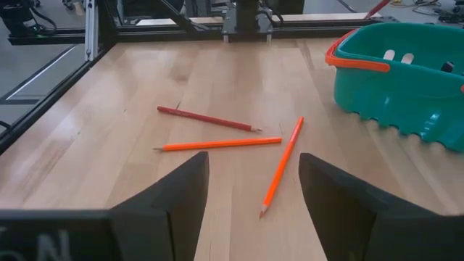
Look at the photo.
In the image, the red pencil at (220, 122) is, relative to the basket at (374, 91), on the left.
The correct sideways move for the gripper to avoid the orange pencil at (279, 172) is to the left.
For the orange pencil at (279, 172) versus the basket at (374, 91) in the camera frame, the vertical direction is down.
